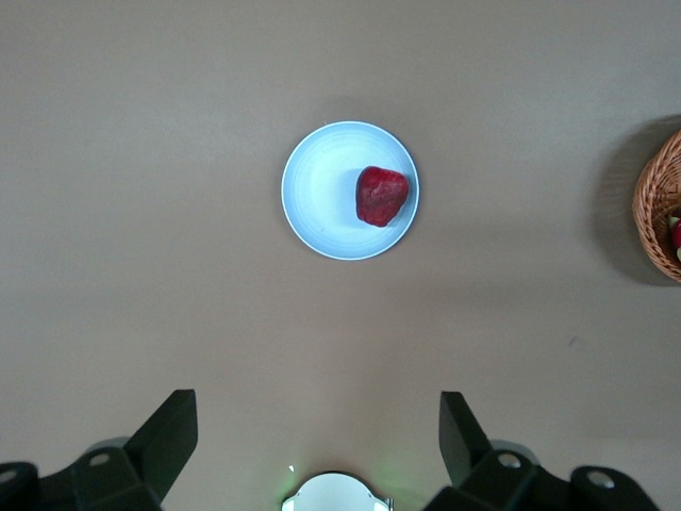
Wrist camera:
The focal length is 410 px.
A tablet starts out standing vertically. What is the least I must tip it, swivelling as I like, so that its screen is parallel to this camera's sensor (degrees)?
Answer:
78
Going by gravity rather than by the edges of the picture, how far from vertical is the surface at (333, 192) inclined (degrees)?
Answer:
90
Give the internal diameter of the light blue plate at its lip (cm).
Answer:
19
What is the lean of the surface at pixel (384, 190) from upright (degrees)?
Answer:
81
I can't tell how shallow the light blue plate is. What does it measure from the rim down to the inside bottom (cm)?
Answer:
2
